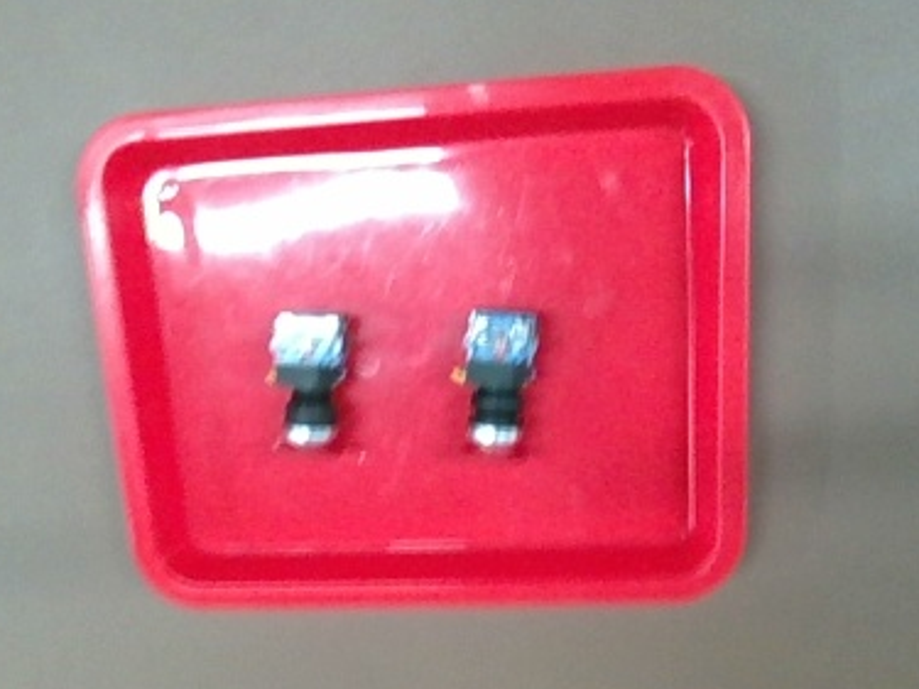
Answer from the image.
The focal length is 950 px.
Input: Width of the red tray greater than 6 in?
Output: Yes.
